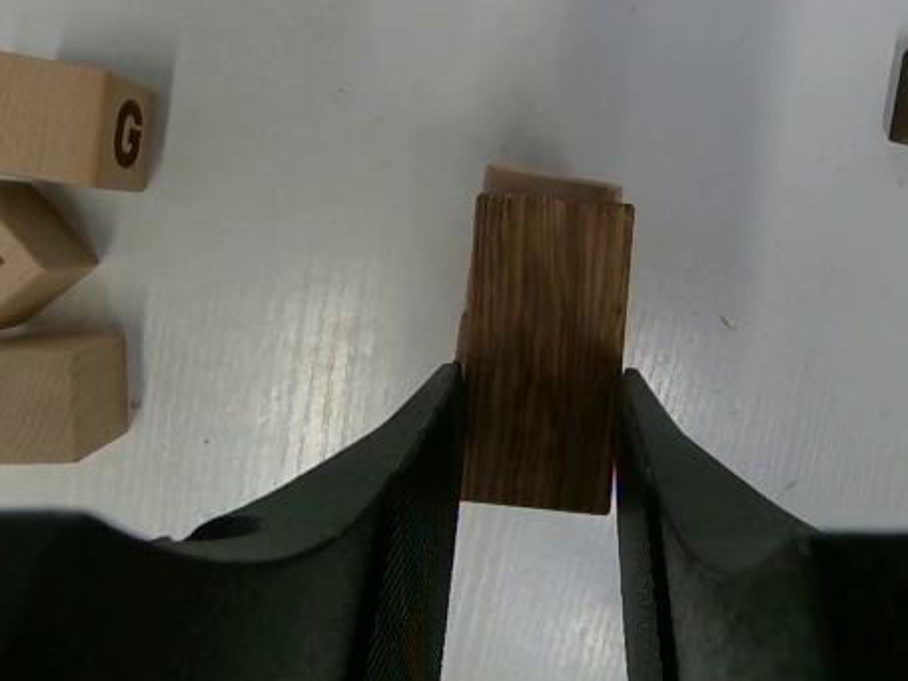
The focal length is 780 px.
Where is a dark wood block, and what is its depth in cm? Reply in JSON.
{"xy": [551, 274], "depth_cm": 14.7}
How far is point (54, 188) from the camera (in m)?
0.220
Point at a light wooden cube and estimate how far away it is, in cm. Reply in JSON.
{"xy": [56, 118], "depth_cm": 19.2}
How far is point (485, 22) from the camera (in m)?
0.231
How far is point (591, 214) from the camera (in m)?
0.146
